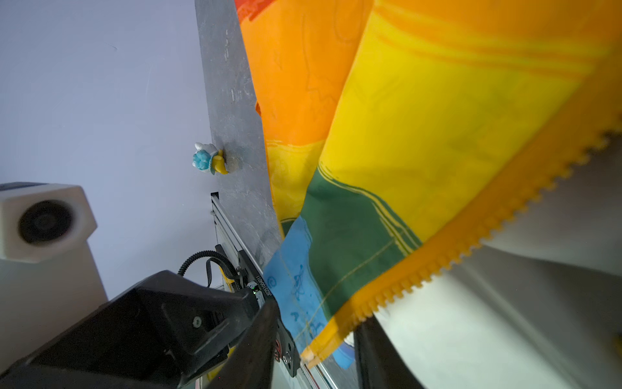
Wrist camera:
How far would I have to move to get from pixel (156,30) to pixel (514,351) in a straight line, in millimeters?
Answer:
Measured point to point, pixel (156,30) and pixel (514,351) are 565 millimeters apart.
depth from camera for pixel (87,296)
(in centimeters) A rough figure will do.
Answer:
The distance from the camera to pixel (87,296) is 13 centimeters.
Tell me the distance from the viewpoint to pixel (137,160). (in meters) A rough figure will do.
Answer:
The depth of pixel (137,160) is 0.44 meters.
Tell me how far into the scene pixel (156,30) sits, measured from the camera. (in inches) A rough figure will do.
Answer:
Pixel (156,30) is at a depth of 15 inches.
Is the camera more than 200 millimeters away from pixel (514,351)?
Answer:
No
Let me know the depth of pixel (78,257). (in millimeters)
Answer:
The depth of pixel (78,257) is 128 millimeters.
